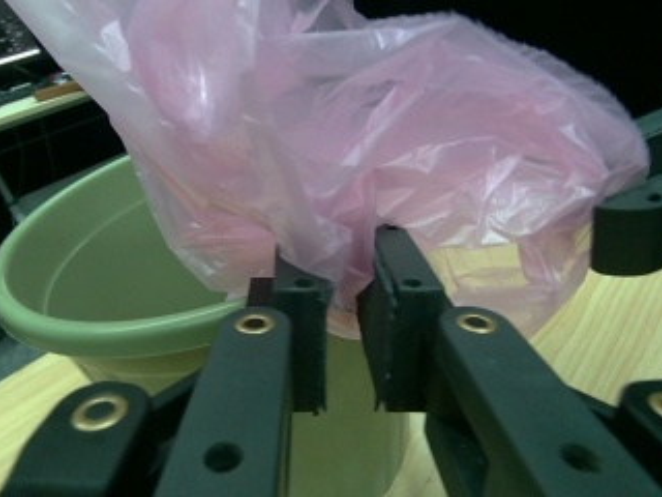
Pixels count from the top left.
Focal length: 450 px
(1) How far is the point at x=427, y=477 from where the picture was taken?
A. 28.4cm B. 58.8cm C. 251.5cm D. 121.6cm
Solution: A
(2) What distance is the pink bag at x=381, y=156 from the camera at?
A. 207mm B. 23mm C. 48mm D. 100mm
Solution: D
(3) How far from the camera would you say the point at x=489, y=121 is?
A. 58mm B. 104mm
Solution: B
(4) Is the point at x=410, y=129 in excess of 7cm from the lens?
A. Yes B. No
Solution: A
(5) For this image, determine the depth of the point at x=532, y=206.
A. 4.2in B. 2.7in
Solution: A
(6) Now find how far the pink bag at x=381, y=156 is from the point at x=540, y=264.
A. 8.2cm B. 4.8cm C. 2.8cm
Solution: B
